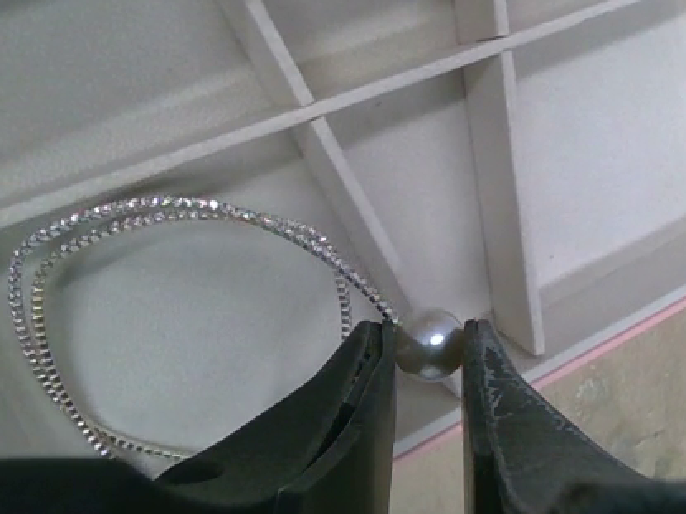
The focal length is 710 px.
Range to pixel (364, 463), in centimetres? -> around 9 cm
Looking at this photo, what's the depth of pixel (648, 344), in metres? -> around 0.22 m
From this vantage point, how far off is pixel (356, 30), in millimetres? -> around 173 mm
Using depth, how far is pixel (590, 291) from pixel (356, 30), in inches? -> around 4 in
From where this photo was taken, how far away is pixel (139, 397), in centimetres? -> around 18 cm
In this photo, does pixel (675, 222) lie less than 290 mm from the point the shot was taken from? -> yes
